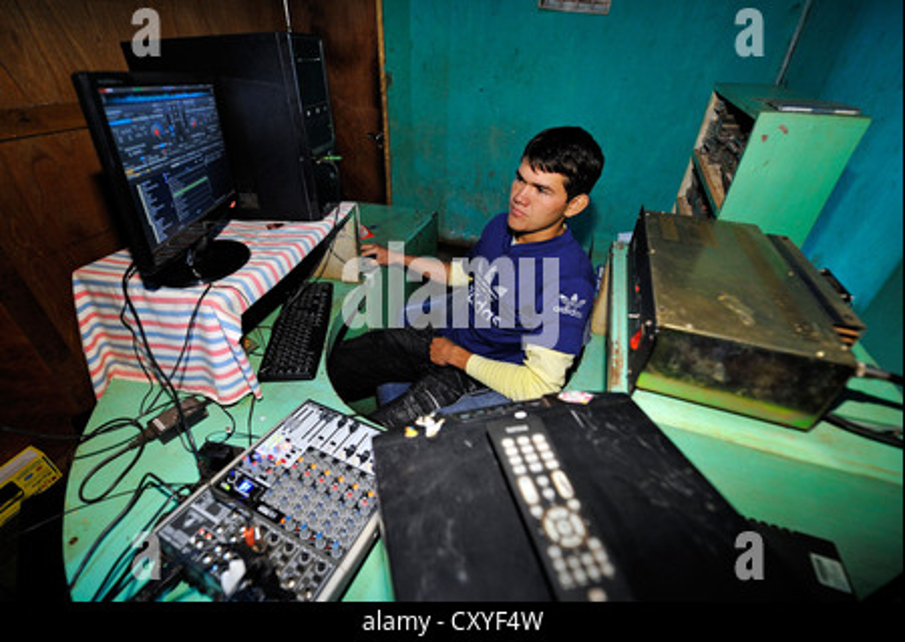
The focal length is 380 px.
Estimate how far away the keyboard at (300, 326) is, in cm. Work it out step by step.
Edges: (314, 281), (284, 382)
Actual size across the view ≈ 37.7 cm
Apparent size = √((314 − 284)² + (382 − 281)²) = 105 px
Depth = focal length × actual size / apparent size = 380 × 37.7 / 105 = 136.4 cm
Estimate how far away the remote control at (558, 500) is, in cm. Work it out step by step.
Edges: (502, 420), (595, 601)
Actual size across the view ≈ 29.1 cm
Apparent size = √((595 − 502)² + (601 − 420)²) = 203 px
Depth = focal length × actual size / apparent size = 380 × 29.1 / 203 = 54.5 cm
